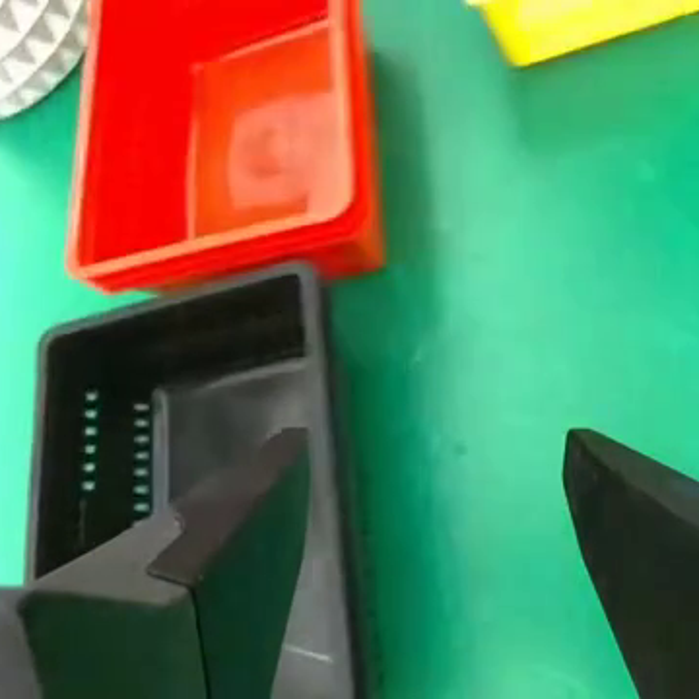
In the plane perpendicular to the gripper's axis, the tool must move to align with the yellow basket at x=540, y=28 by 5 centimetres right and 9 centimetres up.
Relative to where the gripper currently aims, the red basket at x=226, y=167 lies 8 centimetres left and 4 centimetres up.
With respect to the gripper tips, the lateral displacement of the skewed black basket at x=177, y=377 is 10 centimetres left.
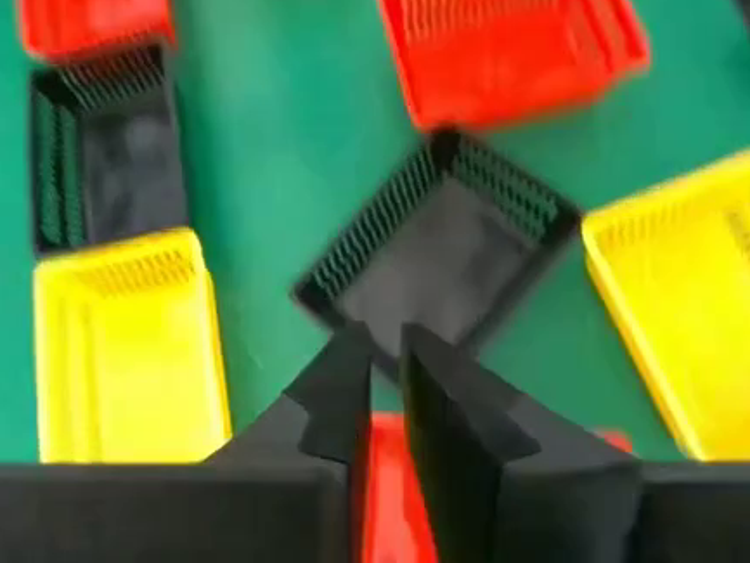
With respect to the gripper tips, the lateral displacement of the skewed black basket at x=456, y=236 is 8 centimetres right.
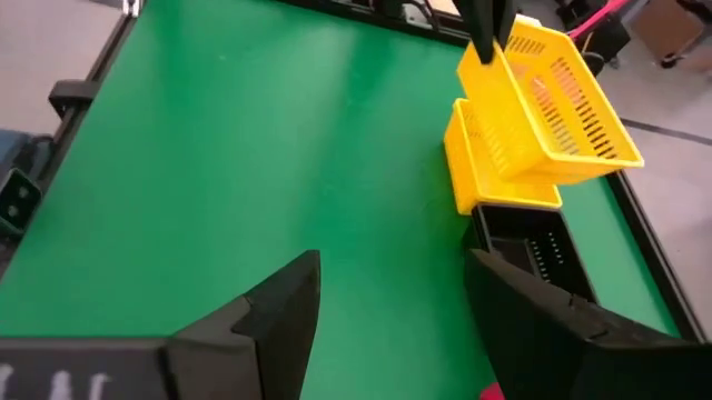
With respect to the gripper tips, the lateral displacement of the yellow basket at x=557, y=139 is 18 centimetres right.
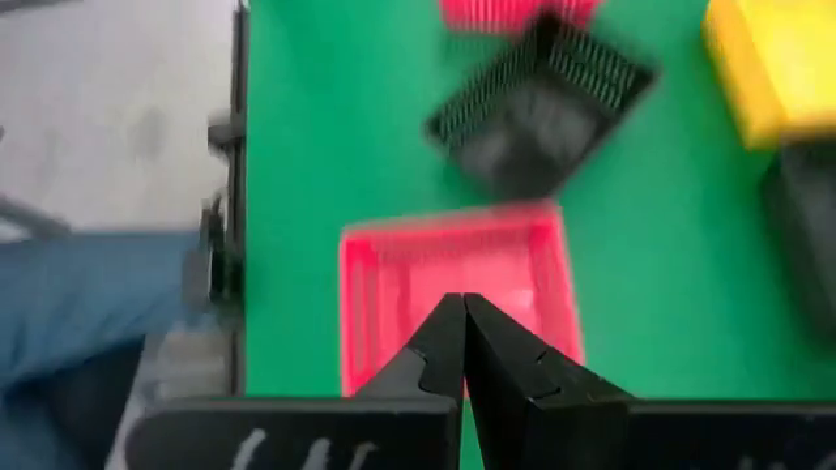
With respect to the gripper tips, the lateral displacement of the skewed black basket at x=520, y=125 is 7 centimetres right.
